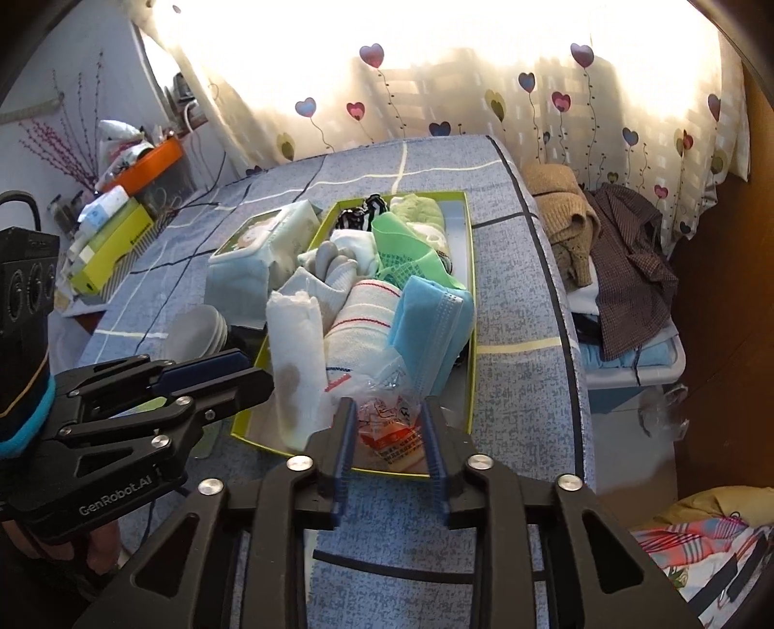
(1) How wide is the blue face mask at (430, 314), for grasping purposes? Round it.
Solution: My estimate is 4 centimeters.
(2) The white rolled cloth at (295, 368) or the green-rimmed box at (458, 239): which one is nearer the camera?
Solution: Should be the white rolled cloth.
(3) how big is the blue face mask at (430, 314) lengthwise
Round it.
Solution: I'd say 6 centimeters.
